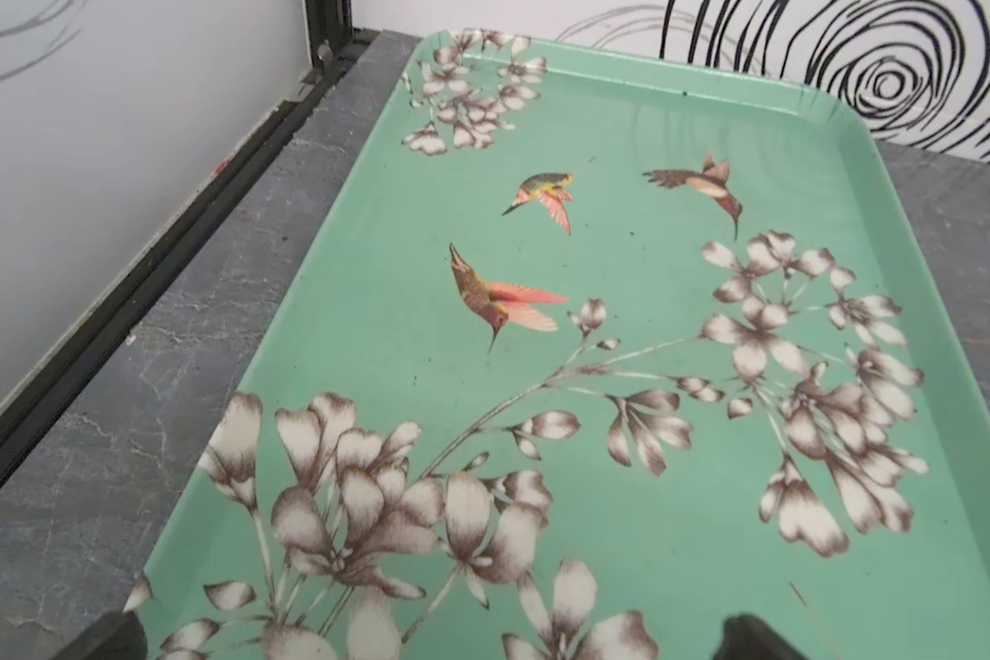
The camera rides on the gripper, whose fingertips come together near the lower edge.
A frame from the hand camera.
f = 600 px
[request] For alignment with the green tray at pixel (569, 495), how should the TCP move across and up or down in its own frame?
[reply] right by 5.7 cm, then down by 8.2 cm
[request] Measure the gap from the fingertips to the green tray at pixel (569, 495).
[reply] 15.3 cm
